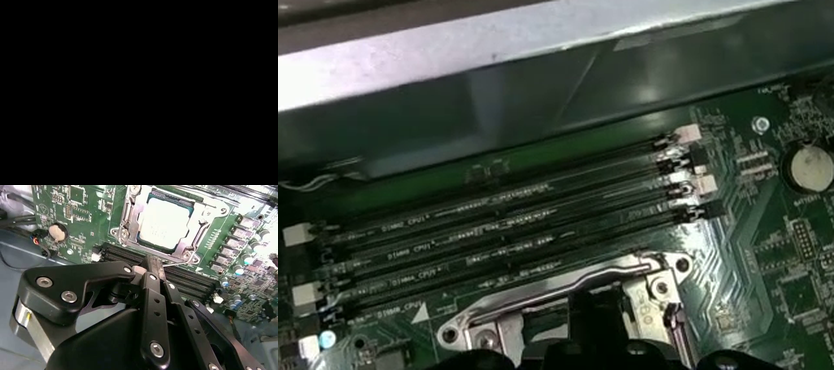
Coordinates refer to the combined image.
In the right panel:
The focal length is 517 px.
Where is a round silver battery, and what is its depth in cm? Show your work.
Pixel: (808, 168)
Endpoints: (811, 146), (811, 192)
Size in the image = 192 - 146 = 46 px
Physical size ≈ 2.0 cm
Depth = focal length * physical size / size in the image = 517 * 2.0 / 46 = 22.5 cm
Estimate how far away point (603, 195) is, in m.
0.210
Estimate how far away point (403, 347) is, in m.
0.190
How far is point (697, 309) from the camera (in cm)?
20.7
